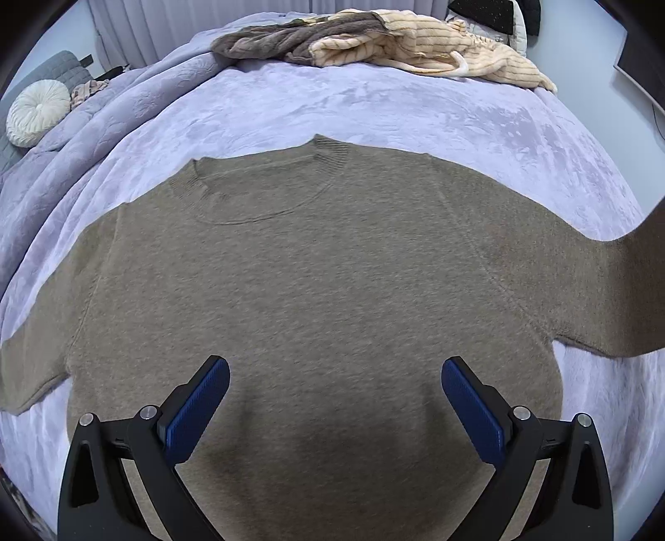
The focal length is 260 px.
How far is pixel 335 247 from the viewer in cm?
18.4

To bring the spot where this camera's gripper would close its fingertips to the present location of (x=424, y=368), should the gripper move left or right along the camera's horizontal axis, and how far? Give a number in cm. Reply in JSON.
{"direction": "right", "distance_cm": 5.5}

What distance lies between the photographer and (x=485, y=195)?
7.91 inches

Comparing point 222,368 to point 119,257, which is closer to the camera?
point 222,368

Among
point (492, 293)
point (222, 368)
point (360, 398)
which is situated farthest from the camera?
point (492, 293)

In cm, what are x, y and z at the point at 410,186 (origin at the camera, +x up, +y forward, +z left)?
(8.4, 20.2, -6.4)

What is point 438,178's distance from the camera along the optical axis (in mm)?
206

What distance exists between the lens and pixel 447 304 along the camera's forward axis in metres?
0.161

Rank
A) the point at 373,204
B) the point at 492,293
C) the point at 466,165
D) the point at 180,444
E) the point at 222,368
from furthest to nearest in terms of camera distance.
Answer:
the point at 466,165, the point at 373,204, the point at 492,293, the point at 222,368, the point at 180,444

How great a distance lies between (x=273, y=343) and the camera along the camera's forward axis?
0.157m

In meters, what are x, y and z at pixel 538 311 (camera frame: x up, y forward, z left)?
(-0.021, 0.156, -0.162)

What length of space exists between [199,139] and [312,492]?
360 mm

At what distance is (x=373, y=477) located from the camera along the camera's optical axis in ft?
0.386

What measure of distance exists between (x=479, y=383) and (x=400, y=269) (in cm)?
10.5

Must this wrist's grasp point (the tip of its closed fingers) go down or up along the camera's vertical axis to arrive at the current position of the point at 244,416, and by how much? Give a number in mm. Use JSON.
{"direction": "down", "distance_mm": 46}

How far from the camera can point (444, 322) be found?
156mm

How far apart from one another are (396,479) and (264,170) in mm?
266

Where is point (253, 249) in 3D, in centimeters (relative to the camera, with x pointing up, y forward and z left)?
(2.7, 18.5, 6.1)

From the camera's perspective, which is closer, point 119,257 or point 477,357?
point 477,357

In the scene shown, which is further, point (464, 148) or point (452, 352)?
point (464, 148)

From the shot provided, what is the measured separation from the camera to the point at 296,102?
0.880 ft

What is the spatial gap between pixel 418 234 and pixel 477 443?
15.1 centimetres

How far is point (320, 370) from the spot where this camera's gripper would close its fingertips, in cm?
2.6

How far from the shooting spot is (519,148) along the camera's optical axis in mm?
239

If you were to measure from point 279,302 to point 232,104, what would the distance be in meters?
0.310

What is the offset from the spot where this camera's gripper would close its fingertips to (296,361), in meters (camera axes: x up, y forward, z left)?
(-0.012, 0.021, 0.023)

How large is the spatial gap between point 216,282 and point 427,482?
19.5 centimetres
